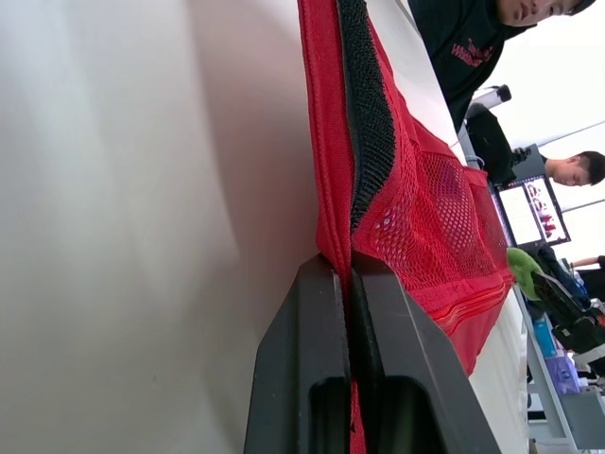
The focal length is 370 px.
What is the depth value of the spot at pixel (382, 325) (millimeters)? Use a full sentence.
Looking through the camera, the spot at pixel (382, 325) is about 64 mm away.
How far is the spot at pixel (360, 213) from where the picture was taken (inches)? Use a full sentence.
Relative to the camera, the spot at pixel (360, 213) sits at a depth of 4.0 in.
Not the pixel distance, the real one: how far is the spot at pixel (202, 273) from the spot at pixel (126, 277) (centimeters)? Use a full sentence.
From the spot at pixel (202, 273) to the spot at pixel (126, 277) it is 1.9 cm.
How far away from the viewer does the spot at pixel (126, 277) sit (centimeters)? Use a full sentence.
Along the camera's viewing axis, the spot at pixel (126, 277) is 7.9 cm out.
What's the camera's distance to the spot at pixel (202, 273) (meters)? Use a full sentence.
From the lens, the spot at pixel (202, 273) is about 0.092 m away.
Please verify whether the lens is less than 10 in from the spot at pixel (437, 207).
yes
